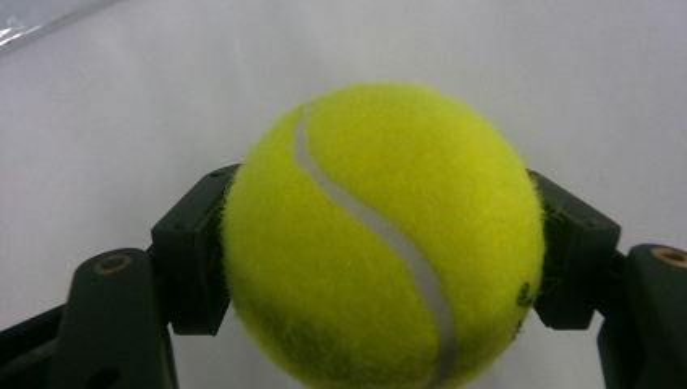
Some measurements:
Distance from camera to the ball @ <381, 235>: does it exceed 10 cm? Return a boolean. False
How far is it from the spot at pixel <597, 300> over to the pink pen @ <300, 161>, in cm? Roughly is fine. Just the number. Not visible
